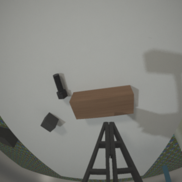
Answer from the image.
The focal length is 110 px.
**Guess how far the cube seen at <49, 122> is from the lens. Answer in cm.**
18.8 cm

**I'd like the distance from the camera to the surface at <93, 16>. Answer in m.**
0.111 m

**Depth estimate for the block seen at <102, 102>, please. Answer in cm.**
14.4 cm

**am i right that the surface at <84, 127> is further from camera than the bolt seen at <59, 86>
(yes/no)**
yes

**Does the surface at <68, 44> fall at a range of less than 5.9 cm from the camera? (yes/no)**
no

